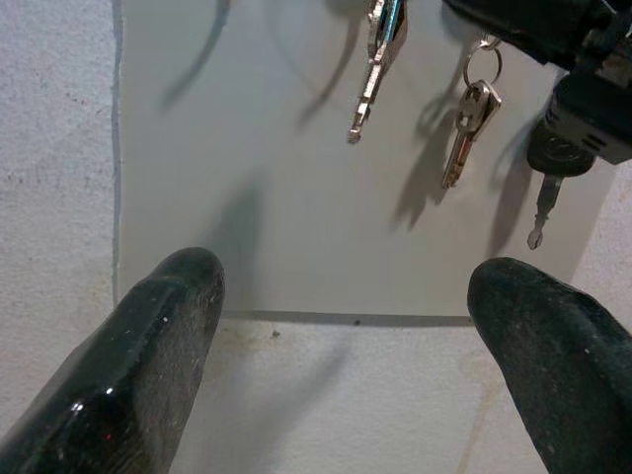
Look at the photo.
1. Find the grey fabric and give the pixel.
I can't spot any grey fabric.
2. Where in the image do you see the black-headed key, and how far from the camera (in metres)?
(553, 167), 0.23 m
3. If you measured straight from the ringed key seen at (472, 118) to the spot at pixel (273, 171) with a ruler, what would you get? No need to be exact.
~0.11 m
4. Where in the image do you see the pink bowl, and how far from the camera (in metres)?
This image doesn't seem to have a pink bowl in it.
